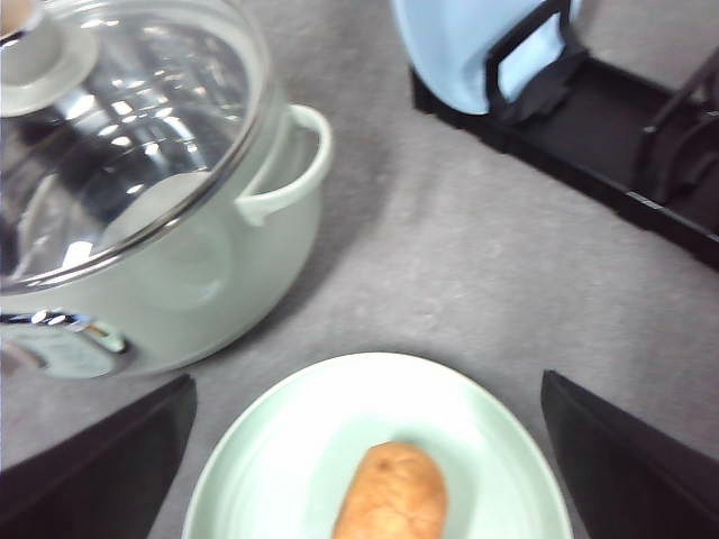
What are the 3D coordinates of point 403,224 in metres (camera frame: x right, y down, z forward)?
(0.027, -0.034, 0.392)

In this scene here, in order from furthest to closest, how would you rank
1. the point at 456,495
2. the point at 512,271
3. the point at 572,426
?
1. the point at 512,271
2. the point at 456,495
3. the point at 572,426

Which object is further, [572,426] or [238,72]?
[238,72]

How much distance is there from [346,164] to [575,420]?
35.4cm

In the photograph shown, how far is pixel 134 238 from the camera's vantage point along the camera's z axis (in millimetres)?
242

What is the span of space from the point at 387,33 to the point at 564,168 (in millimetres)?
249

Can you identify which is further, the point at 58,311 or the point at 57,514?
the point at 58,311

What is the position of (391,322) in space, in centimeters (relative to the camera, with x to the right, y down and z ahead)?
(1.5, 3.8, 35.1)

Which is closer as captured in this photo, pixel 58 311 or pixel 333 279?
pixel 58 311

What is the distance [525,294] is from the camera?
1.138 ft

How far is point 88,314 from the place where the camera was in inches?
10.16

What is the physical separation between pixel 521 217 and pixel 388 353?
0.144m

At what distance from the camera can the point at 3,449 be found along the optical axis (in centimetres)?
34.2

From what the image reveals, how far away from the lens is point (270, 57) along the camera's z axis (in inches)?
11.55

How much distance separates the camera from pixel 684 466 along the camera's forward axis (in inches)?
3.21

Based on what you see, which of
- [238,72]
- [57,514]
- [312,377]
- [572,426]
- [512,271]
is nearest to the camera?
[57,514]

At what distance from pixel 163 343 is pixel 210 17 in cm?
21.6

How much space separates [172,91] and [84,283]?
207 mm

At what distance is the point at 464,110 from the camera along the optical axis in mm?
391

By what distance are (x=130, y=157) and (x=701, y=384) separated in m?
0.437

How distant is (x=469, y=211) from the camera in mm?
389

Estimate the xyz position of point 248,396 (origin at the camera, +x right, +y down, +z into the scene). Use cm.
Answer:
(-8.0, 8.6, 33.8)

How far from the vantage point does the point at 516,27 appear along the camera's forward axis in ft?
1.208
